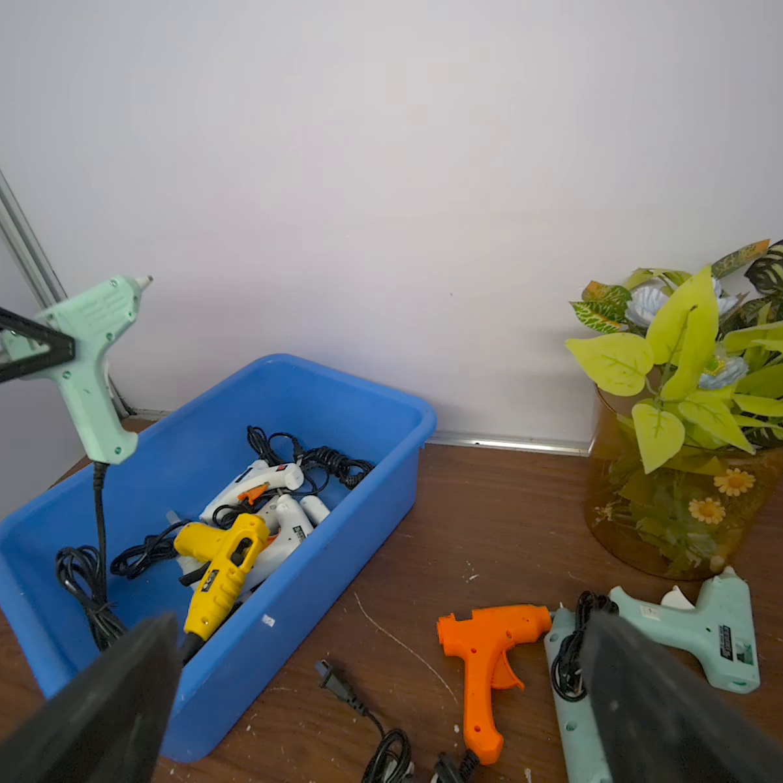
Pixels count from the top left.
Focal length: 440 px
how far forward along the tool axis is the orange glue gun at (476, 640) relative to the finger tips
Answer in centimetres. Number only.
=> 19.9
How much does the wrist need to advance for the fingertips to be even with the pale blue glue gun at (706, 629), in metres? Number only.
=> 0.187
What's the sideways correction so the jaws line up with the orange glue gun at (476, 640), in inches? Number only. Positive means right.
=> +3.6
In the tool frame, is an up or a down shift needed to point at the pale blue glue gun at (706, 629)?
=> down
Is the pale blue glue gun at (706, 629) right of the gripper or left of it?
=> right
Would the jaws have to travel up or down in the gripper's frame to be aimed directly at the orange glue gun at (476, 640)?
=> down
